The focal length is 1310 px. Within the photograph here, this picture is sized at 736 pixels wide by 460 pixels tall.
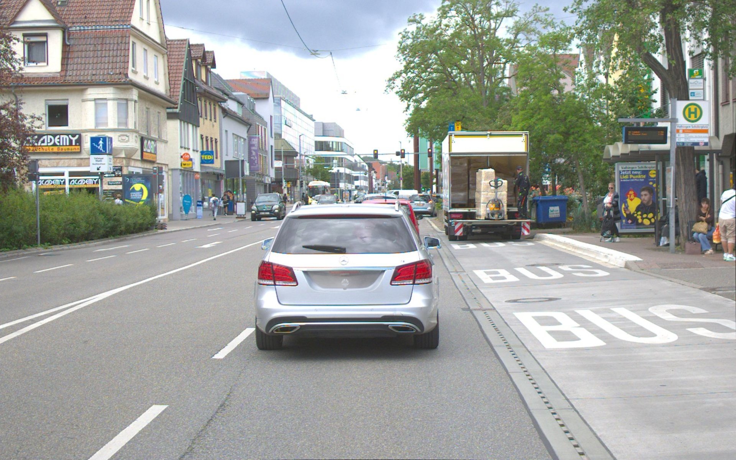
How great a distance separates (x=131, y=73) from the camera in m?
65.3

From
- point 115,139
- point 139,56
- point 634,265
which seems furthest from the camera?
point 139,56

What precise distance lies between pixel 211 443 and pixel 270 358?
434 centimetres

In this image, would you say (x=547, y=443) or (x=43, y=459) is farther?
(x=547, y=443)

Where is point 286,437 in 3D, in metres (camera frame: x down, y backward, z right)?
(1.35, -8.39, -0.51)

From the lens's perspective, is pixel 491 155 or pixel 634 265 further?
pixel 491 155

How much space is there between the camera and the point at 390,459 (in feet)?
25.5

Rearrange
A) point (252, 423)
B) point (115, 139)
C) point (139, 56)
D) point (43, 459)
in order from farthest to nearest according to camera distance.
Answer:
point (139, 56)
point (115, 139)
point (252, 423)
point (43, 459)

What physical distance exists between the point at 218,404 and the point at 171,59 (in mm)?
67875

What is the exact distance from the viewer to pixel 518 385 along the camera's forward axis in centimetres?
1079

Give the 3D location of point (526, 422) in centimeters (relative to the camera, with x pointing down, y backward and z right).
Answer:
(135, -906, 111)

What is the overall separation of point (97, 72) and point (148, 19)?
5263 millimetres

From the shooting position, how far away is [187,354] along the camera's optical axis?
42.1ft

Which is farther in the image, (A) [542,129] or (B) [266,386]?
(A) [542,129]

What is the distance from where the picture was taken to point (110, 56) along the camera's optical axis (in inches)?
2597

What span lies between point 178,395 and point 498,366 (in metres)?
3.21

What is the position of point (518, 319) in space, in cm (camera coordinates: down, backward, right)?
(115, -1631, 190)

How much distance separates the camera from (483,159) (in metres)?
47.6

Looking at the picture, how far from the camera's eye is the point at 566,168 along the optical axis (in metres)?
54.2

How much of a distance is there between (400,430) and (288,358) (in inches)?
157

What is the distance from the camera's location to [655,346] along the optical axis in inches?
514

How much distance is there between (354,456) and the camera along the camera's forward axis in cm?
789

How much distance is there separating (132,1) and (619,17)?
43.7 meters
